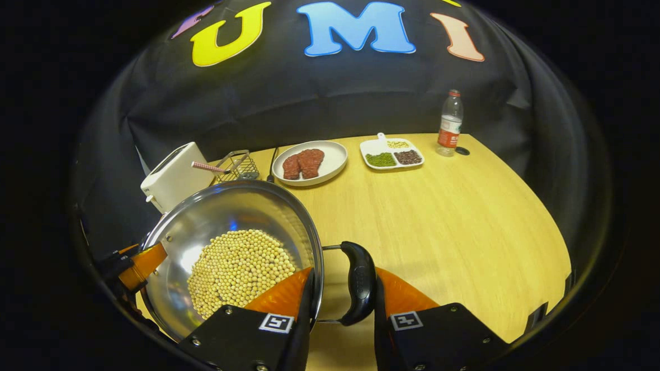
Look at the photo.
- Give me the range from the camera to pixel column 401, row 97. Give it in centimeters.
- 49.5 centimeters from the camera.
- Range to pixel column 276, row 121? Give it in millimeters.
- 569 millimeters from the camera.
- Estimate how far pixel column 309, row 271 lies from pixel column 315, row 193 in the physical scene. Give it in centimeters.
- It comes to 28.8 centimeters.
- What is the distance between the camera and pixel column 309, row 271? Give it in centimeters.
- It's roughly 12.3 centimeters from the lens.
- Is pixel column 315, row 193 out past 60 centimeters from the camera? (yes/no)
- No
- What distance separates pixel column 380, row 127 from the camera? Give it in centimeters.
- 57.5 centimeters from the camera.
